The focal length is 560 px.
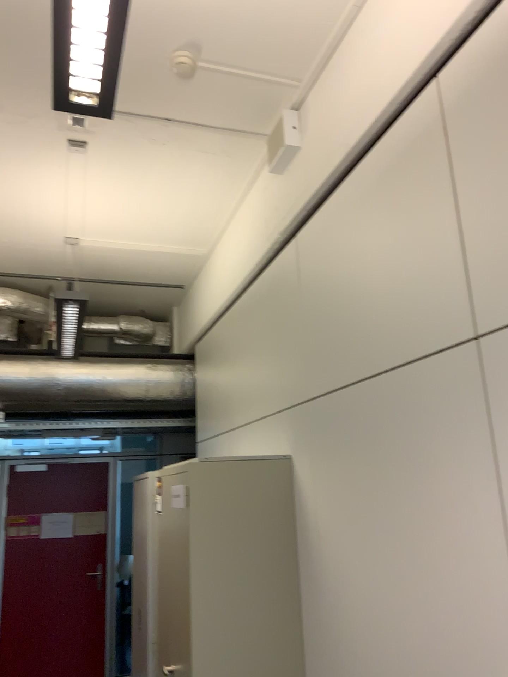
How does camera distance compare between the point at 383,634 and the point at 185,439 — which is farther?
the point at 185,439

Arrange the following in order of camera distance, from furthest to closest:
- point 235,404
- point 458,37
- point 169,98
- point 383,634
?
point 235,404
point 169,98
point 383,634
point 458,37

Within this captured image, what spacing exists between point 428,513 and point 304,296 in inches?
50.5

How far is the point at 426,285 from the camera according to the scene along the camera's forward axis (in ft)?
5.84

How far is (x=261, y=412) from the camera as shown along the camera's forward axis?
10.7 ft

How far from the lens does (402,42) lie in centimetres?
195

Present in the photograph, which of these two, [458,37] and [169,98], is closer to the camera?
[458,37]

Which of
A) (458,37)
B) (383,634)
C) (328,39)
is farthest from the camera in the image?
(328,39)

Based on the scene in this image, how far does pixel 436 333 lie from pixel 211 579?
1492 mm

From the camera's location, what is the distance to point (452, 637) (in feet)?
5.19

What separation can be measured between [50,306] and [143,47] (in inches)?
111

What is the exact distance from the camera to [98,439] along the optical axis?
4699mm

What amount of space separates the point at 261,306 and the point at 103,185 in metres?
1.18

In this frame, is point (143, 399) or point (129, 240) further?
point (143, 399)

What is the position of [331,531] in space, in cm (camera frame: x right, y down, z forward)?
(32, 83, 234)

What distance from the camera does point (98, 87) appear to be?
132 cm

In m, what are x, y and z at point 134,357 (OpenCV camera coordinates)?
(-0.99, 0.22, 4.73)

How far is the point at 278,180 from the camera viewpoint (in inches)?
121

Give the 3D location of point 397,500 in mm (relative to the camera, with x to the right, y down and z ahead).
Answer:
(478, 560, 1876)

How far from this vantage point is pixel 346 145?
2293 millimetres

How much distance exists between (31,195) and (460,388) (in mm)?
2856

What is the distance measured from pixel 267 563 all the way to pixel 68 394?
2703mm

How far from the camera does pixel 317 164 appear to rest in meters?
2.58
